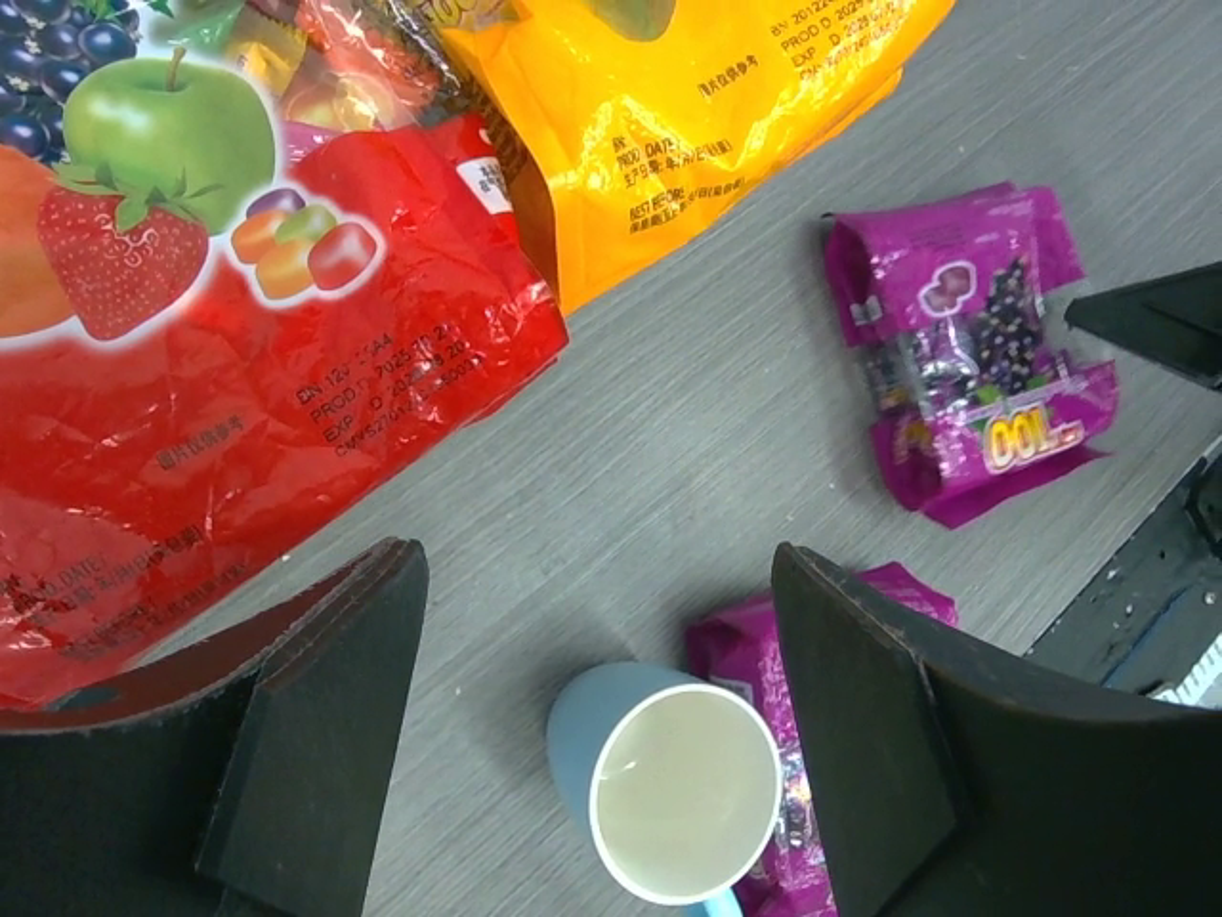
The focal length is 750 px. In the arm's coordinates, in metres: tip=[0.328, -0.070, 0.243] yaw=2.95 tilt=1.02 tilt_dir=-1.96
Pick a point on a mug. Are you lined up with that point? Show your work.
Mug: pixel (678, 791)
Going straight down, the gripper lands at: (454, 548)
Error right in the picture ≈ 0.097 m
Error up in the picture ≈ -0.110 m
Picture right, in the arm's axes = (cos(yaw), sin(yaw)) = (cos(2.95), sin(2.95)) = (-0.982, 0.190)
Picture up, in the arm's axes = (-sin(yaw), cos(yaw)) = (-0.190, -0.982)
Move = error right × picture right + error up × picture up = 0.097 × (-0.982, 0.190) + (-0.110) × (-0.190, -0.982) = (-0.074, 0.126) m
Goal = tip + move = (0.328, -0.070) + (-0.074, 0.126) = (0.254, 0.056) m
Length of the move = √((-0.074)² + 0.126²) = 0.146 m
Lined up (within 0.02 m)? 0.146 ≥ 0.02, so no
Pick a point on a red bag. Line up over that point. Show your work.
Red bag: pixel (231, 383)
Going straight down, the gripper lands at: (454, 548)
Error right in the picture ≈ -0.068 m
Error up in the picture ≈ 0.032 m
Picture right, in the arm's axes = (cos(yaw), sin(yaw)) = (cos(2.95), sin(2.95)) = (-0.982, 0.190)
Picture up, in the arm's axes = (-sin(yaw), cos(yaw)) = (-0.190, -0.982)
Move = error right × picture right + error up × picture up = -0.068 × (-0.982, 0.190) + 0.032 × (-0.190, -0.982) = (0.061, -0.044) m
Goal = tip + move = (0.328, -0.070) + (0.061, -0.044) = (0.389, -0.114) m
Length of the move = √(0.061² + (-0.044)²) = 0.075 m
Already lined up (within 0.02 m)? 0.075 ≥ 0.02, so no
